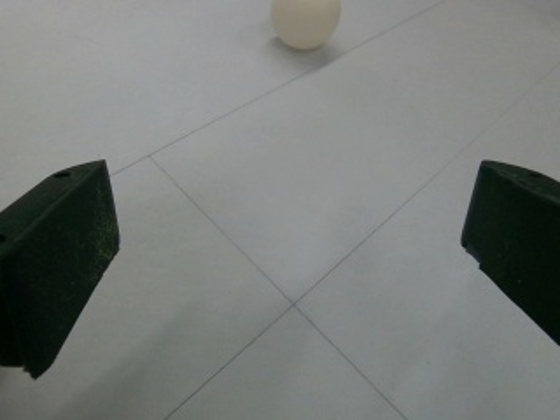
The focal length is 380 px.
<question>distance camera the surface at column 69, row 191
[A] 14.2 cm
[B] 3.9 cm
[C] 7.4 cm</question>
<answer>C</answer>
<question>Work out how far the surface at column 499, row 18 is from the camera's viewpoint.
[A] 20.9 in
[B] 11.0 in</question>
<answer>B</answer>
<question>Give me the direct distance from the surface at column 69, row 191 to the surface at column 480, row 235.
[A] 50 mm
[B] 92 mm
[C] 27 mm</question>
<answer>B</answer>
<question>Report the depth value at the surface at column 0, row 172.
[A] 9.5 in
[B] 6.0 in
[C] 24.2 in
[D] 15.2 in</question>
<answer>B</answer>
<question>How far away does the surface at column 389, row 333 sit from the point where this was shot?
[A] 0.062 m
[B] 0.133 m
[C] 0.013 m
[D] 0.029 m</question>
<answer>B</answer>
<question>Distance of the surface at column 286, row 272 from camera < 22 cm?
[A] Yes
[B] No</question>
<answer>A</answer>
